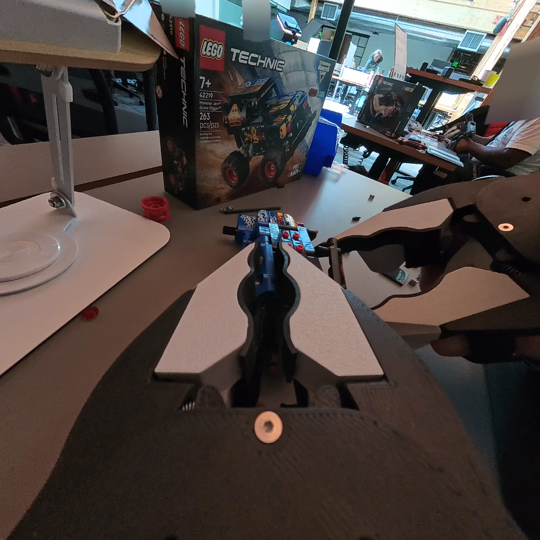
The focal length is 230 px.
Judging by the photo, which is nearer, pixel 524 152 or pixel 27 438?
pixel 27 438

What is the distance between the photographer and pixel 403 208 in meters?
0.163

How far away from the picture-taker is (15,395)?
13.9 centimetres

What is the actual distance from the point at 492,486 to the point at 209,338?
0.742 ft

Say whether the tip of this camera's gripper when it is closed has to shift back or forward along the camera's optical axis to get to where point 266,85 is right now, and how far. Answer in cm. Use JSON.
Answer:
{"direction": "forward", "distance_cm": 13.4}

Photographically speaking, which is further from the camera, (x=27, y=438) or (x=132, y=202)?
(x=132, y=202)

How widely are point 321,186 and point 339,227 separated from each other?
156 millimetres

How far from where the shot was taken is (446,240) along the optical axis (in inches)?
6.20

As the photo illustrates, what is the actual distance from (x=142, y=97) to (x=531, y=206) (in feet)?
14.295

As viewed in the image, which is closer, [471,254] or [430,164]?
[471,254]

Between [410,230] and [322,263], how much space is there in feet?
0.478

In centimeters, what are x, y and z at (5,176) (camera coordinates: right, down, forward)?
(-33.5, -11.9, 28.7)

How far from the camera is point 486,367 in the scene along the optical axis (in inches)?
8.73

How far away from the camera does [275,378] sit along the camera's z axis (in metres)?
0.177

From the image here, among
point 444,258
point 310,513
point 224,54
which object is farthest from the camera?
point 224,54

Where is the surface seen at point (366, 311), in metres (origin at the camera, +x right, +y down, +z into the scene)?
(0.036, 0.015, 0.084)

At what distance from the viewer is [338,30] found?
1.103 metres

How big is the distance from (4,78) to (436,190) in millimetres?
1329

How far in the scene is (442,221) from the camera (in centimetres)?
14.5

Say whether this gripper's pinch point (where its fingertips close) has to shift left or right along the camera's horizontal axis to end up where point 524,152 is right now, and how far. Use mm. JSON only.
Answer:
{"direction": "right", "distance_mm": 1451}

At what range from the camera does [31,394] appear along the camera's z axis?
0.460 feet

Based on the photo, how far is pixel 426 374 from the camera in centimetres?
6.3

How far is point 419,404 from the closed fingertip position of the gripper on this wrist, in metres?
0.113

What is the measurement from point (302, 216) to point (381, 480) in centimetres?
35.4

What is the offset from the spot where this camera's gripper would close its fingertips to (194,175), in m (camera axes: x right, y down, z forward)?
(-0.096, -0.105, 0.136)

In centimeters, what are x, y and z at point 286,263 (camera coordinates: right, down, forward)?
(0.8, -0.3, 11.3)

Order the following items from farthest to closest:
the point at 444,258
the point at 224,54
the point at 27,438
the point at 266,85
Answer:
the point at 266,85 > the point at 224,54 > the point at 444,258 > the point at 27,438
